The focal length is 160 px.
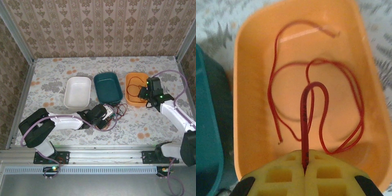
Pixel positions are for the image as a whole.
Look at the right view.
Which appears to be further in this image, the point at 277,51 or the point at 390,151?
the point at 277,51

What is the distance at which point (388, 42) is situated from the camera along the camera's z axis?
215 millimetres

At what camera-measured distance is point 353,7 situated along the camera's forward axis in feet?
0.571

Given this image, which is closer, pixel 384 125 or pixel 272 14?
pixel 384 125

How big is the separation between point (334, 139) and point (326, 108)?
0.043m

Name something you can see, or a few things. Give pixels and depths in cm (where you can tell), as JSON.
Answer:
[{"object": "orange plastic tray", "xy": [375, 134], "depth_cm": 17.8}, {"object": "thin red wire", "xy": [304, 122]}]

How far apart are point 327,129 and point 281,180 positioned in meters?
0.147

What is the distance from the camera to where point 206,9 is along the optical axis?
37.0 centimetres

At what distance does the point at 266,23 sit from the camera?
0.756 ft

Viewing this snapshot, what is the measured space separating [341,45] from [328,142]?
0.140m

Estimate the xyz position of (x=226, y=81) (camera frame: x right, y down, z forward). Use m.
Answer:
(-0.117, -0.028, 0.282)

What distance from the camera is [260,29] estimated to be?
0.764 ft

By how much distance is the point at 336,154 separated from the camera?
0.199m

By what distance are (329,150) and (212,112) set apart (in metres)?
0.155

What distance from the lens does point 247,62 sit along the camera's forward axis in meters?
0.230

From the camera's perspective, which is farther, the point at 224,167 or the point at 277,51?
the point at 277,51

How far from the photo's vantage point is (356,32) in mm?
178

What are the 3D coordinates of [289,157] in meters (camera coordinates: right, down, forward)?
(-0.002, 0.030, 0.080)
